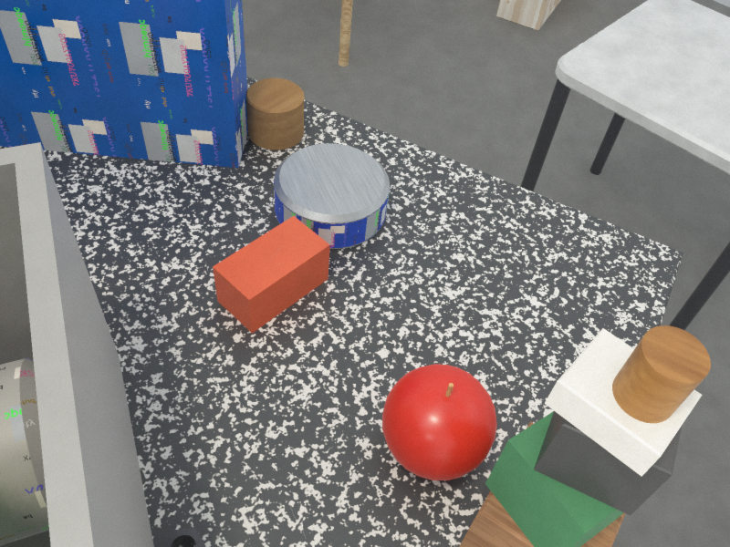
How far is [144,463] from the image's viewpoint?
0.380m

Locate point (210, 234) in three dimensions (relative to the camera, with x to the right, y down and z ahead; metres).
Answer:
(-0.113, -0.028, 0.495)

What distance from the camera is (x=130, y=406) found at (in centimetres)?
40.2

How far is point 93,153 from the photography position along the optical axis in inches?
21.17

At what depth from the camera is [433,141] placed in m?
1.719

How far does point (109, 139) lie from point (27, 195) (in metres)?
0.272

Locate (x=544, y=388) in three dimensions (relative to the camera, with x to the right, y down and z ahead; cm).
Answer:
(11.5, 7.4, 43.2)

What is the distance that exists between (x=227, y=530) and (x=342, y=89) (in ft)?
5.258

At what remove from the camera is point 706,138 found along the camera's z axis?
41.26 inches

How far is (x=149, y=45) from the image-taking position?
0.461 meters

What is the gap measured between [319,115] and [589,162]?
4.201 ft

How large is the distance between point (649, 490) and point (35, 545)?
295 millimetres

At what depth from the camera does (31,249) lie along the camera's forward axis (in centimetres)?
25.5

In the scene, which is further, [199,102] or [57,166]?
[57,166]

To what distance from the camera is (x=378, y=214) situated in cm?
48.7

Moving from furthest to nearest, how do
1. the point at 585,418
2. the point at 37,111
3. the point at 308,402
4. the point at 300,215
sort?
1. the point at 37,111
2. the point at 300,215
3. the point at 308,402
4. the point at 585,418

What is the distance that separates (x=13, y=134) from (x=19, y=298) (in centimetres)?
24.2

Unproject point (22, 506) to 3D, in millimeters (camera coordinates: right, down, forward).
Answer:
(-152, 103, 300)

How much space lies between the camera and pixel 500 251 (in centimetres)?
50.7

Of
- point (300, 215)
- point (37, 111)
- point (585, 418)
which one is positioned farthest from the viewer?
point (37, 111)

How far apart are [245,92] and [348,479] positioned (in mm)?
320
